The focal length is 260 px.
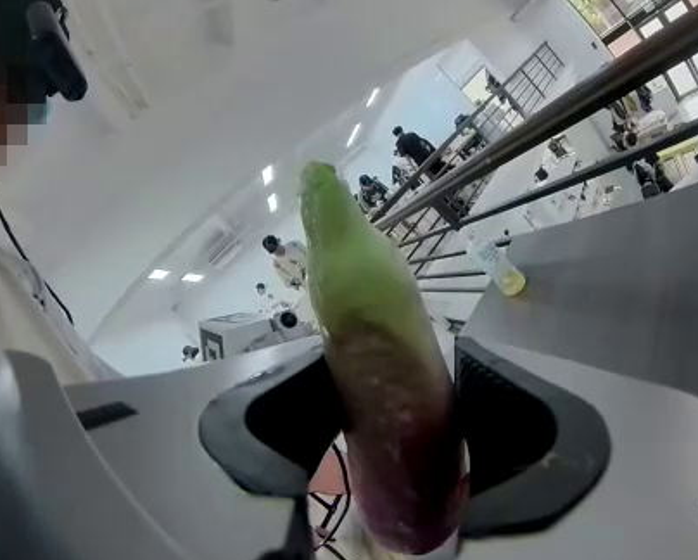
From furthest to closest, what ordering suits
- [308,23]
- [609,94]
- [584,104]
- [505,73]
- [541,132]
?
[505,73] → [308,23] → [541,132] → [584,104] → [609,94]

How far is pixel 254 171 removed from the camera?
248.6 centimetres

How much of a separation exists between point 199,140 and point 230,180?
50.2cm

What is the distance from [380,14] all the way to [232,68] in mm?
2413

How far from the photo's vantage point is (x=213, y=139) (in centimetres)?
225.4

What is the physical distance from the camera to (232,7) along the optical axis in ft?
5.679

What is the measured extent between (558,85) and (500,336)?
22.382 ft

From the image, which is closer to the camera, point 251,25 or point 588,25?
point 251,25

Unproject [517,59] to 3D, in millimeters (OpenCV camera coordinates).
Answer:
(3494, -4611, 3504)

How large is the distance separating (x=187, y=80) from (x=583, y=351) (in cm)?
339.6

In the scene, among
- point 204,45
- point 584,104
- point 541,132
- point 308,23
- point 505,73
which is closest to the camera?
point 584,104

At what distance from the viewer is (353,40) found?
2.547 meters

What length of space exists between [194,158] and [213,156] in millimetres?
182

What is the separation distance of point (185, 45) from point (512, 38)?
244.39 inches

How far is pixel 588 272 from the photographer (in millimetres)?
403

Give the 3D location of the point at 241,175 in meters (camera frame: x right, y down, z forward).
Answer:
(-1.104, -0.977, 2.427)

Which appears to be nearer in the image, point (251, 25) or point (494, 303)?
point (494, 303)

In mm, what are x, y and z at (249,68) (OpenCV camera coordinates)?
(-1210, -2188, 2236)

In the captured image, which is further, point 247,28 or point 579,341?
point 247,28

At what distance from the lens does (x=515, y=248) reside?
2.252ft

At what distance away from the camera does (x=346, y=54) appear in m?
2.561

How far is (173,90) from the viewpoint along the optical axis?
6.596 ft

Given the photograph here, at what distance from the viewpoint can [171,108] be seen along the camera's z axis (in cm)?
204.5
